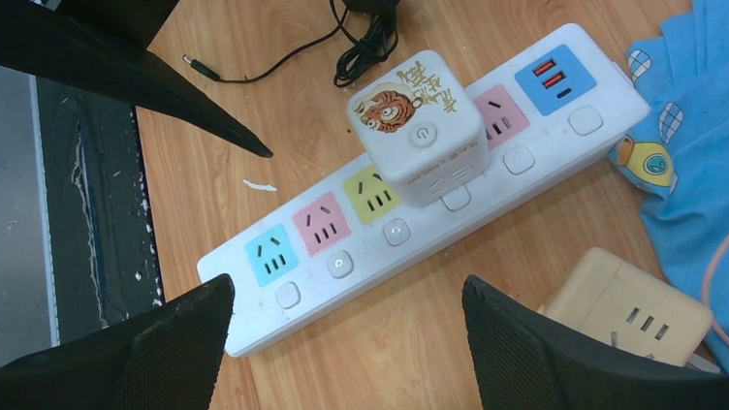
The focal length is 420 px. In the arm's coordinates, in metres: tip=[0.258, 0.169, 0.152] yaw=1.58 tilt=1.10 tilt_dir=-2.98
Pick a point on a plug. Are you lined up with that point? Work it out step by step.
Plug: pixel (619, 305)
Spot straight below the gripper: (416, 301)
Error right in the picture ≈ 0.105 m
Error up in the picture ≈ -0.006 m
Picture right, in the arm's axes = (cos(yaw), sin(yaw)) = (cos(1.58), sin(1.58)) = (-0.009, 1.000)
Picture up, in the arm's axes = (-sin(yaw), cos(yaw)) = (-1.000, -0.009)
Move = error right × picture right + error up × picture up = 0.105 × (-0.009, 1.000) + (-0.006) × (-1.000, -0.009) = (0.005, 0.105) m
Target = tip + move = (0.258, 0.169) + (0.005, 0.105) = (0.263, 0.274) m
Length of the move = √(0.005² + 0.105²) = 0.105 m
Lined up (within 0.02 m)? 0.105 ≥ 0.02, so no
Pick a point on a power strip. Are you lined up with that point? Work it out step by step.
Power strip: pixel (342, 237)
Spot straight below the gripper: (416, 301)
Error right in the picture ≈ -0.043 m
Error up in the picture ≈ 0.039 m
Picture right, in the arm's axes = (cos(yaw), sin(yaw)) = (cos(1.58), sin(1.58)) = (-0.009, 1.000)
Picture up, in the arm's axes = (-sin(yaw), cos(yaw)) = (-1.000, -0.009)
Move = error right × picture right + error up × picture up = -0.043 × (-0.009, 1.000) + 0.039 × (-1.000, -0.009) = (-0.039, -0.043) m
Target = tip + move = (0.258, 0.169) + (-0.039, -0.043) = (0.219, 0.126) m
Length of the move = √((-0.039)² + (-0.043)²) = 0.058 m
Lined up (within 0.02 m)? 0.058 ≥ 0.02, so no
